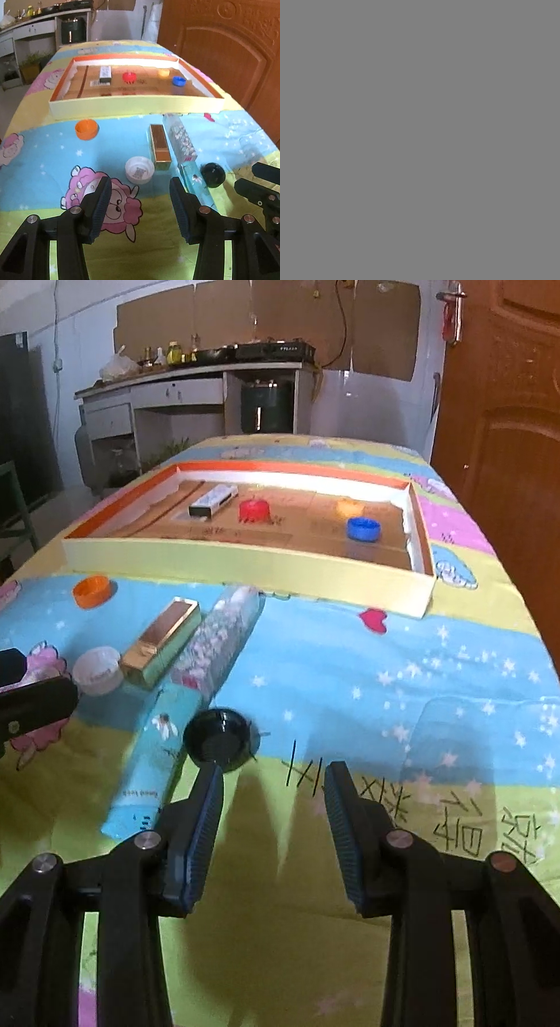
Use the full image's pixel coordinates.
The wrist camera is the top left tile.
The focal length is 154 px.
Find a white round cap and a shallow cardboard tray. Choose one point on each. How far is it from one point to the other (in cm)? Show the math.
White round cap: at (140, 170), depth ≈ 16.0 cm
Shallow cardboard tray: at (134, 103), depth ≈ 22.0 cm
Offset in the image plane ≈ 8.5 cm
Depth offset = 22.0 − 16.0 = 6.0 cm
Total distance = √(offset in the image plane² + depth offset²) = √(8.5² + 6.0²) = 10.4 cm
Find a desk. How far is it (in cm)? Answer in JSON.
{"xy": [50, 159], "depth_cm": 16.2}
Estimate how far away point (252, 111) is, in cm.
50.7
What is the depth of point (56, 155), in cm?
16.7
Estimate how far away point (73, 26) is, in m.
1.130
